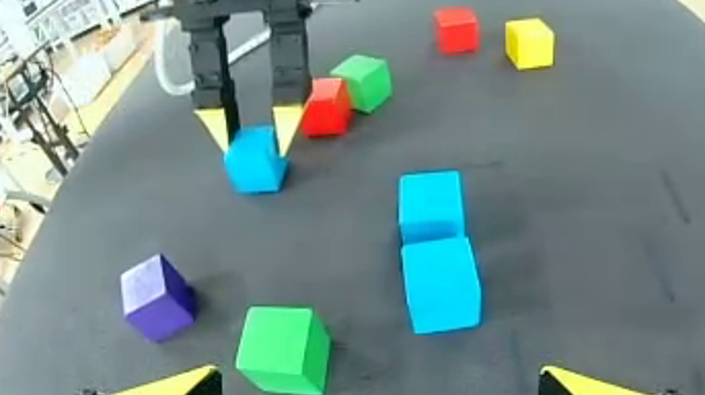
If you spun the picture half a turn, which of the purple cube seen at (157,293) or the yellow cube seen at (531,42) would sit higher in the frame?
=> the purple cube
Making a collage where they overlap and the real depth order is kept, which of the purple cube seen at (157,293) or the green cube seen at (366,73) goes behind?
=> the green cube
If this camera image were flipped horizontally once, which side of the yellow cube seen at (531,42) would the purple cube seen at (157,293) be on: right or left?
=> right
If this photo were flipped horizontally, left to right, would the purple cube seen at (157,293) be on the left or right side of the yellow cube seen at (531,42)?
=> right
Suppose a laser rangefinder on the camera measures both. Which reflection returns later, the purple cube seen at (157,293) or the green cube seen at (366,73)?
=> the green cube
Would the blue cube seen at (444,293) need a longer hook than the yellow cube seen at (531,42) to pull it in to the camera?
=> no
